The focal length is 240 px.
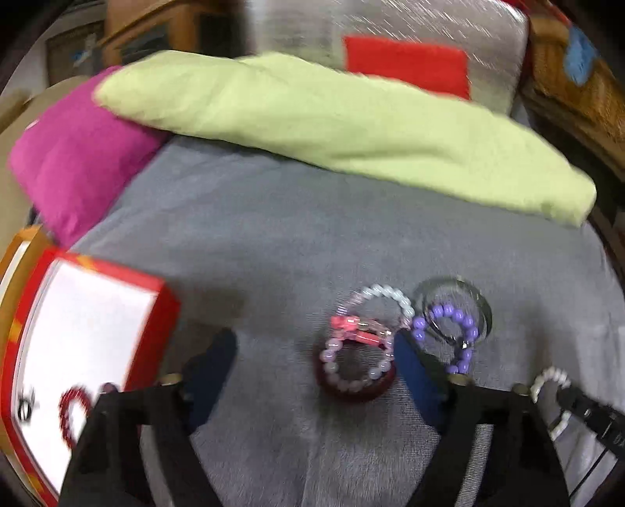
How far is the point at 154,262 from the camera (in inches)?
7.23

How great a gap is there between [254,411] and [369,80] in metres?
0.59

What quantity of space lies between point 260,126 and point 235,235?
0.437 feet

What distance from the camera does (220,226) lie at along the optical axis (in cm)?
21.1

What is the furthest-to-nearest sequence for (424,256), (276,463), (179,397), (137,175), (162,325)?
(137,175) > (424,256) > (162,325) > (276,463) > (179,397)

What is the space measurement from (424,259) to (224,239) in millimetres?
173

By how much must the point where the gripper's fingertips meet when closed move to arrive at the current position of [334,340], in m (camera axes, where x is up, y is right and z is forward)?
(-0.010, 0.014, 0.012)

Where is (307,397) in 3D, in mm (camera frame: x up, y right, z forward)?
(-76, -3, 125)

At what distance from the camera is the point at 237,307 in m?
0.16

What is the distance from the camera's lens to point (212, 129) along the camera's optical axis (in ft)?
0.78

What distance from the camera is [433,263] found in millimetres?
183

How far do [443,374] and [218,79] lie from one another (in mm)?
339

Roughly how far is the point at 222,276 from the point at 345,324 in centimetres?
10.0

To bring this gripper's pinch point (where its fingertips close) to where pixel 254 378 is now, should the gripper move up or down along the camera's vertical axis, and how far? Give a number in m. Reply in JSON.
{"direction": "down", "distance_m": 0.033}

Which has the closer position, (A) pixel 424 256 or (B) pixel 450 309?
(B) pixel 450 309

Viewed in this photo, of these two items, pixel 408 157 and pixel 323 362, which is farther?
pixel 408 157

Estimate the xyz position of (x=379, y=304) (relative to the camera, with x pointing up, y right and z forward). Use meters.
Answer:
(-0.026, 0.047, 0.162)

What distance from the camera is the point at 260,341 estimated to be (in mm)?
147

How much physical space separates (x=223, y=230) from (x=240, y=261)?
0.140 ft

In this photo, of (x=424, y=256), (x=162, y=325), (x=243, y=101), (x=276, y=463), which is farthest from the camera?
(x=243, y=101)

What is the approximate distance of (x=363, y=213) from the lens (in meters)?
0.22

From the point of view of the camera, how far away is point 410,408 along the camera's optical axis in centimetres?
11.7

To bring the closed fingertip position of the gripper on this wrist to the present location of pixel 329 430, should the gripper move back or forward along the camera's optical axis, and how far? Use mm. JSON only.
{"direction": "back", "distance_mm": 18}

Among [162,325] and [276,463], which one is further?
[162,325]

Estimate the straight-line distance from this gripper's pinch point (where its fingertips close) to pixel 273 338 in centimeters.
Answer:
3.3

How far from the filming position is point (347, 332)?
143 millimetres

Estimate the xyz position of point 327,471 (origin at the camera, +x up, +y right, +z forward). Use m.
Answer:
(-0.112, 0.008, 0.096)
